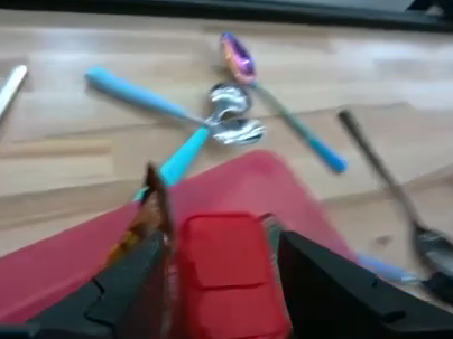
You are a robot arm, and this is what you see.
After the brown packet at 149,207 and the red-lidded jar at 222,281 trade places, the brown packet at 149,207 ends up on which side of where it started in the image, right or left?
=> right
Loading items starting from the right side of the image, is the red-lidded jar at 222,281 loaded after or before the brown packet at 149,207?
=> before
